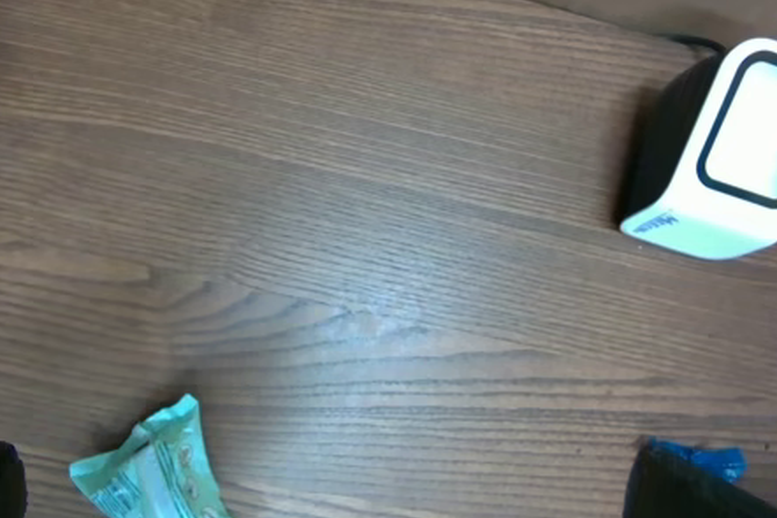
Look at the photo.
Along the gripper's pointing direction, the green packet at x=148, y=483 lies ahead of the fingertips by 15.9 centimeters.
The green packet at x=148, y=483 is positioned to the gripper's left.
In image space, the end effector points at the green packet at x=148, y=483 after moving down.
